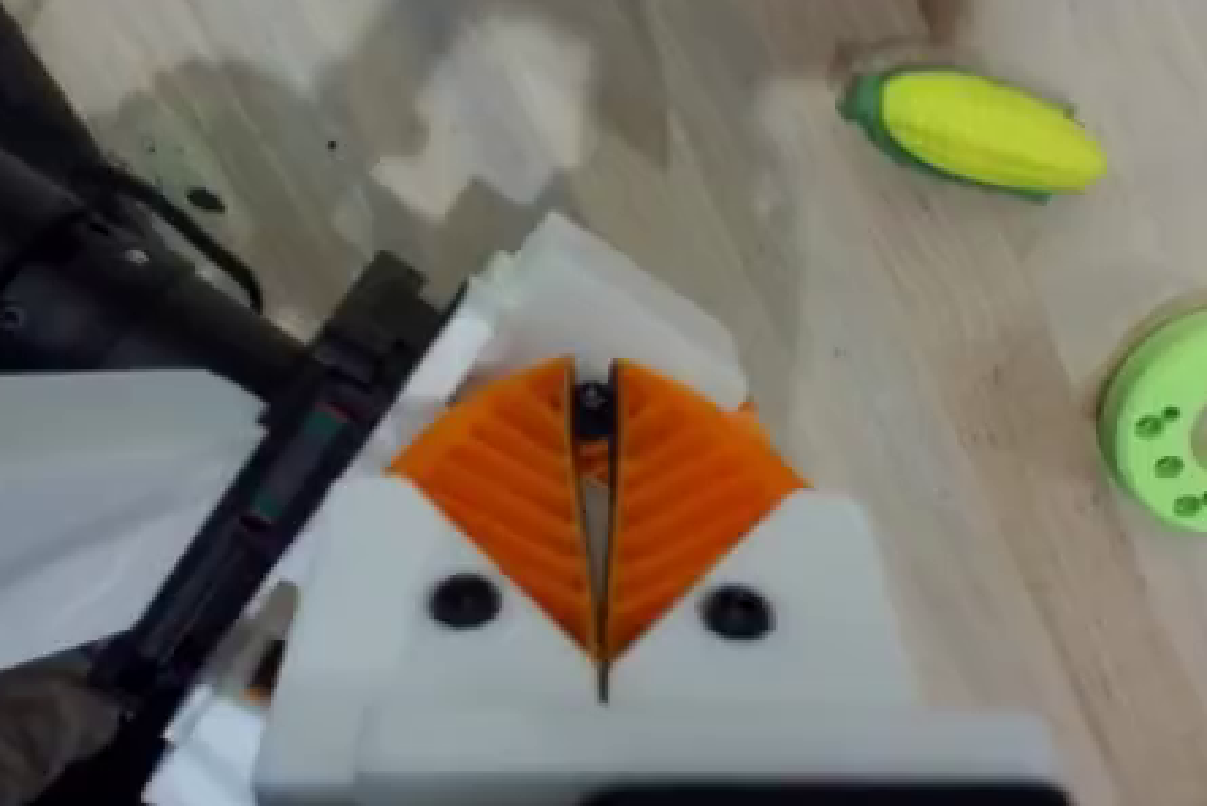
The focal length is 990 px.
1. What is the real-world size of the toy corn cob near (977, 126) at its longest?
around 3.7 inches
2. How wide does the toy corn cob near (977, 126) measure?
I'd say 1.4 inches.
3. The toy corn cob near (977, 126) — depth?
Close to 13.0 inches.
